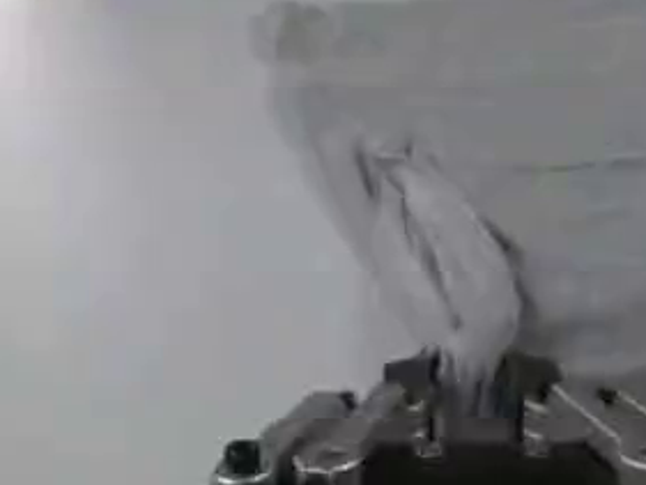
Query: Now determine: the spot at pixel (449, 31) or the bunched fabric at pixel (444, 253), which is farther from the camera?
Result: The spot at pixel (449, 31)
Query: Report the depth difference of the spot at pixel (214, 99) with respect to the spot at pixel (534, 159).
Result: Around 0.068 m
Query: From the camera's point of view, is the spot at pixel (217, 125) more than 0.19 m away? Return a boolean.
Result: True
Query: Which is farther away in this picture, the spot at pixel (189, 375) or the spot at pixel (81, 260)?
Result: The spot at pixel (81, 260)
